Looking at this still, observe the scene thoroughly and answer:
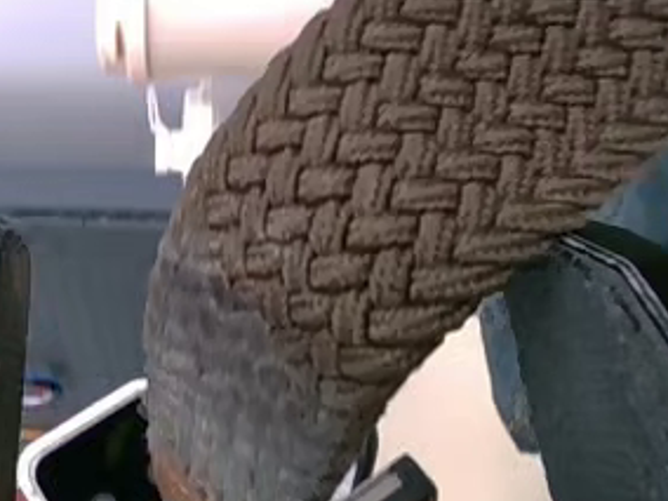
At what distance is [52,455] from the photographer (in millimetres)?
259

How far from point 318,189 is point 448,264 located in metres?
0.012

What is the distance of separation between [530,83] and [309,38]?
0.74 inches

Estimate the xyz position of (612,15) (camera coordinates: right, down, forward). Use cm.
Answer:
(2.1, -1.8, 7.3)

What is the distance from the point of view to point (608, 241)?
8.5 centimetres

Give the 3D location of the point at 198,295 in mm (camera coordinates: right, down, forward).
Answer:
(-13, 4, 85)

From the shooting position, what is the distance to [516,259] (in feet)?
0.255

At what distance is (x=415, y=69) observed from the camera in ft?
0.245

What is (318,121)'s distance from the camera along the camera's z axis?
7.7cm

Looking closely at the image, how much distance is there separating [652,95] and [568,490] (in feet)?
0.118

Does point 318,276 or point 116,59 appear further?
point 116,59

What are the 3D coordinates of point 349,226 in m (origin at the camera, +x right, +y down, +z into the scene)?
(0.001, -0.002, 0.076)

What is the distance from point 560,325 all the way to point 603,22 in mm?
27

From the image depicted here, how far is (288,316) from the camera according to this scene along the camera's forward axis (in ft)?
0.259

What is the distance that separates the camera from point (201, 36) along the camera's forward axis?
484 millimetres

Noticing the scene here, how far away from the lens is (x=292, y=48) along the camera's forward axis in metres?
0.080

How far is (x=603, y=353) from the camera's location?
0.256ft

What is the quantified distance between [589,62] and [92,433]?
22.0 cm
